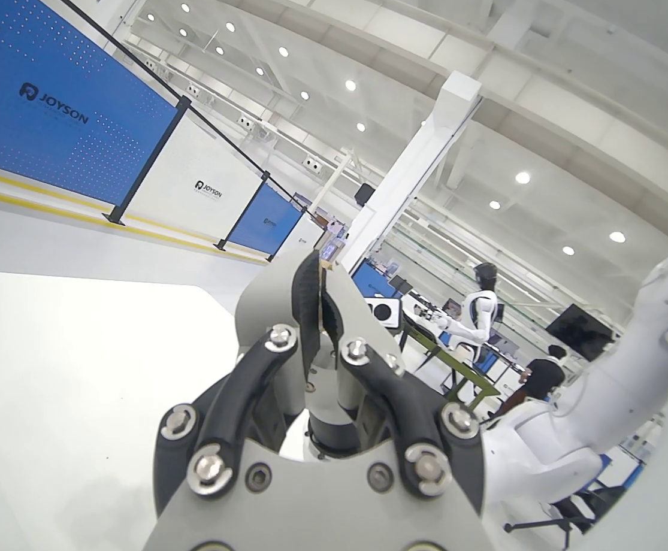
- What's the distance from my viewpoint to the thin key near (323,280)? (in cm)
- Its depth is about 14.0 cm.
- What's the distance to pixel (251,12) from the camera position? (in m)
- Looks like 5.873 m.
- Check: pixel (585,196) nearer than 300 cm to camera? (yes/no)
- No
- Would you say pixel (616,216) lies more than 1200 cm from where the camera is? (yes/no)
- No
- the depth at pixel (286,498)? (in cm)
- Roughly 6.6 cm.
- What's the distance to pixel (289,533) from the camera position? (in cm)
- I'd estimate 6.0 cm.
